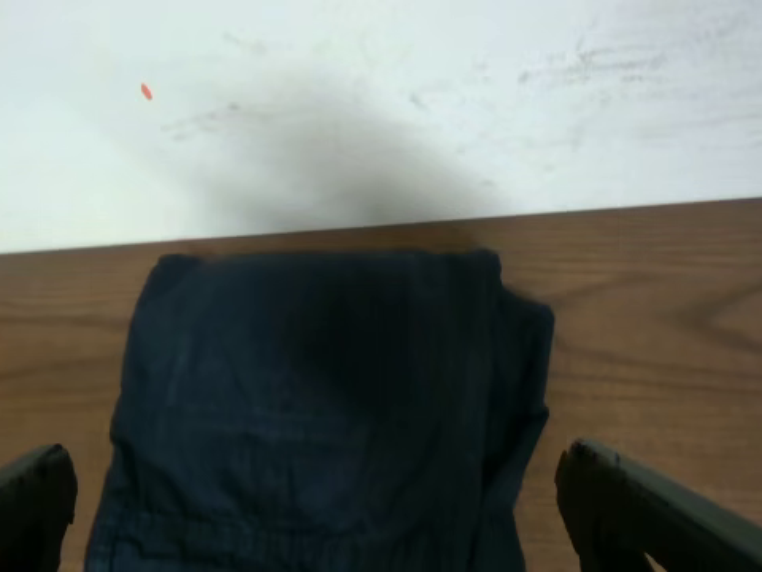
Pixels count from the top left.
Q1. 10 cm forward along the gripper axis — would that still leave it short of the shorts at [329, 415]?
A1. yes

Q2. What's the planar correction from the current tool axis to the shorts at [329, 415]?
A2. right: 0.8 cm and down: 15.1 cm

